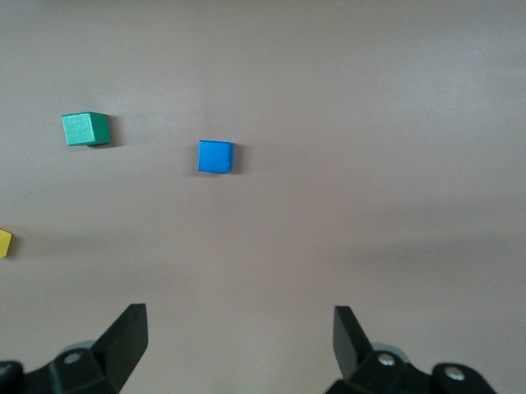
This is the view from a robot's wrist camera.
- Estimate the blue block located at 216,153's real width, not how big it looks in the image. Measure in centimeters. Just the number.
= 5.4
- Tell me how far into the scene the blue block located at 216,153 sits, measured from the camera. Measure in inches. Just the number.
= 19.8
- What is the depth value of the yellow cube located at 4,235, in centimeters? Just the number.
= 58.2
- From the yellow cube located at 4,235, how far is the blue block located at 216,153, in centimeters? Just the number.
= 43.6
